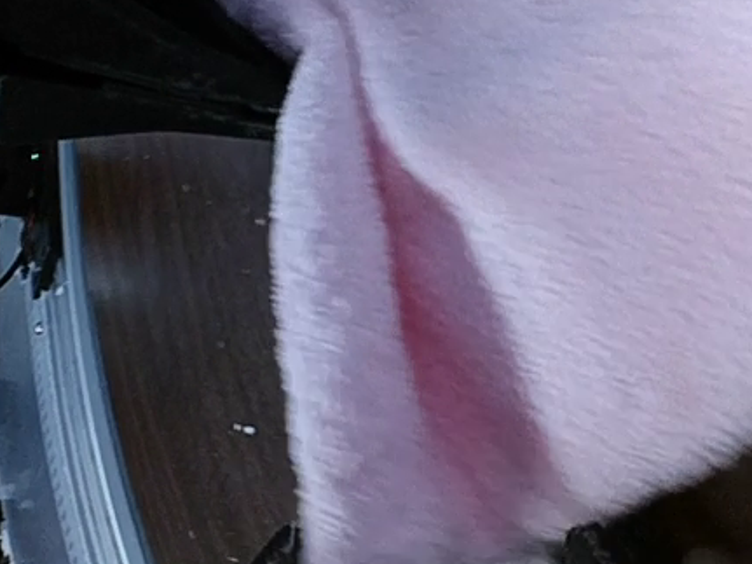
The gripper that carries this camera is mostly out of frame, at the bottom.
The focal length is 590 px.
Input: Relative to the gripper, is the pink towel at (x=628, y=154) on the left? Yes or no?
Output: no
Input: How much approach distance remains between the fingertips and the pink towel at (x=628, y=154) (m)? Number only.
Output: 0.022
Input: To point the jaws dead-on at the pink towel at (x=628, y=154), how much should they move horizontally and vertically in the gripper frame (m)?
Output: 0.028 right, 0.064 up
